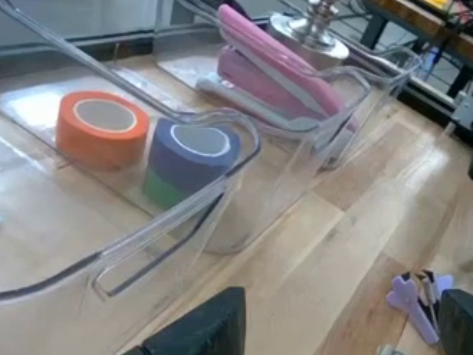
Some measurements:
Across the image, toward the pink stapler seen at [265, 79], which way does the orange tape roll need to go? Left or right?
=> Right
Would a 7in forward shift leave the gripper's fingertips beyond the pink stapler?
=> No
